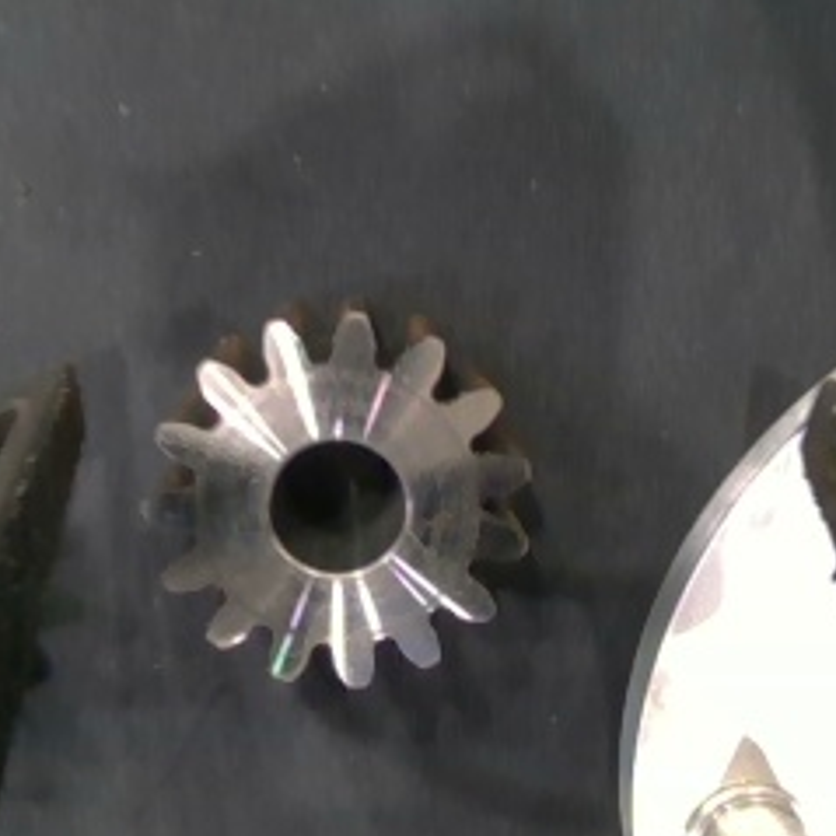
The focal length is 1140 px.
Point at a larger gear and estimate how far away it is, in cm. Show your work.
Location: (369, 529)
Endpoints: (336, 327), (354, 687)
Apparent span = √((354 - 336)² + (687 - 327)²) = 360 px
Physical span ≈ 4.1 cm
Depth = focal length × physical span / apparent span = 1140 × 4.1 / 360 = 13.0 cm
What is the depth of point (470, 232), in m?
0.14
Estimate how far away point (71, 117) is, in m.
0.14
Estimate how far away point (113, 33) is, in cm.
13.6
